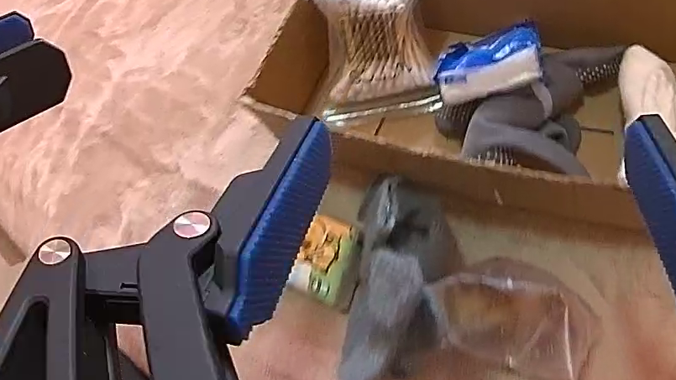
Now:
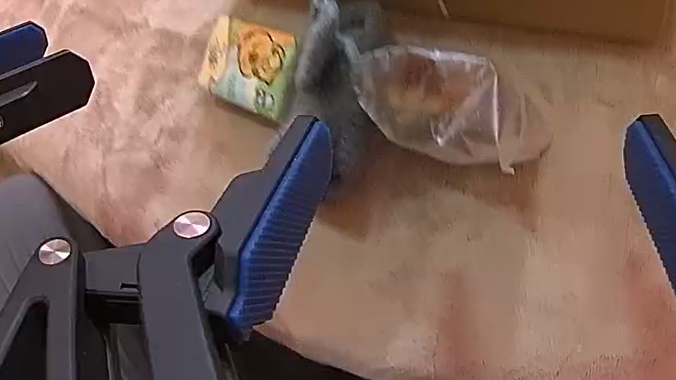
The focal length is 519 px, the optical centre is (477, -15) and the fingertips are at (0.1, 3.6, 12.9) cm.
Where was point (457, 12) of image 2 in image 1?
[512, 203]
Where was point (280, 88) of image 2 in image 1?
[336, 278]
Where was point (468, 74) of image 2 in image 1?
[538, 303]
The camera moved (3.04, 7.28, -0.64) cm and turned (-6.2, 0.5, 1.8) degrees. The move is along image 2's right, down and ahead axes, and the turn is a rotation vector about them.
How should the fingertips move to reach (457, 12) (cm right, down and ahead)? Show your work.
In image 1: (512, 203)
Lens distortion: too large to triangulate
Depth by eye ≈ 27.2 cm
Right of the camera = (x − centre x) × depth ÷ focal length = (457 − 477) × 27.2 ÷ 519 = -1.0 cm
Down from the camera = (y − centre y) × depth ÷ focal length = (12 − (-15)) × 27.2 ÷ 519 = 1.4 cm
Offset = (right, down, depth) − fingertips = (-1.0, 1.4, 27.2) − (0.1, 3.6, 12.9) = (-1.1, -2.2, 14.3) cm
Would the fingertips close on that exact spot? no
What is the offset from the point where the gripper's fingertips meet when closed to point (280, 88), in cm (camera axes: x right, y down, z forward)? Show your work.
In image 1: (336, 278)
Lens distortion: too large to triangulate
Depth by eye ≈ 24.5 cm
Right of the camera ≈ -9.9 cm
Down from the camera ≈ 5.2 cm
Offset = (right, down, depth) − fingertips = (-9.9, 5.2, 24.5) − (0.1, 3.6, 12.9) = (-10.0, 1.6, 11.6) cm
Would the fingertips close on that exact spot? no
